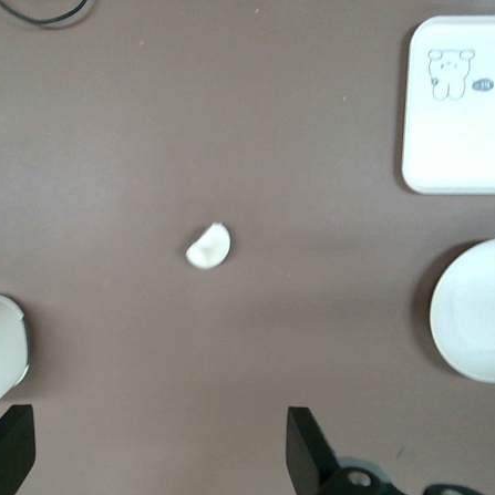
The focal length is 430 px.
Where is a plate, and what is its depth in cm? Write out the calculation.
Position in the image: (485, 298)
Edges: (483, 243), (483, 381)
Size in pixels = 381 - 243 = 138 px
Real size ≈ 19.3 cm
Depth = focal length · real size / size in pixels = 430 · 19.3 / 138 = 60.1 cm
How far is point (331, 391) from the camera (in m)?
0.617
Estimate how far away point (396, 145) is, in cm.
57.3
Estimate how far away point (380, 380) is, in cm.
61.5
